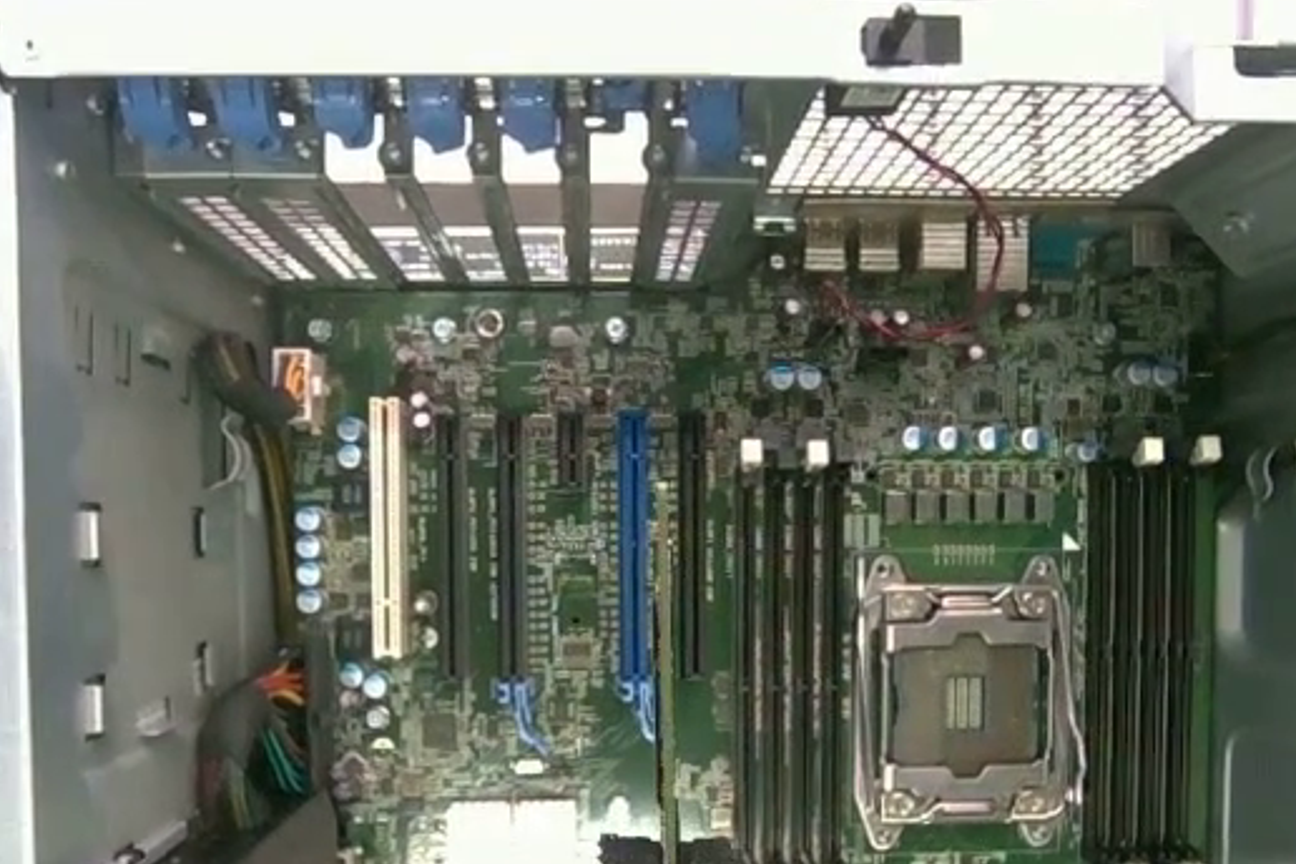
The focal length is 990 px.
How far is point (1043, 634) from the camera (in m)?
0.34
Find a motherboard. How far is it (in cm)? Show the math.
Position in the image: (827, 563)
Opposite edges: (309, 628), (1203, 638)
Apparent span = √((1203 − 309)² + (638 − 628)²) = 894 px
Real span ≈ 31.3 cm
Distance from the camera = focal length × real span / apparent span = 990 × 31.3 / 894 = 34.7 cm
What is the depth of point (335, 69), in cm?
18.5
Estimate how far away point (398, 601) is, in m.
0.33
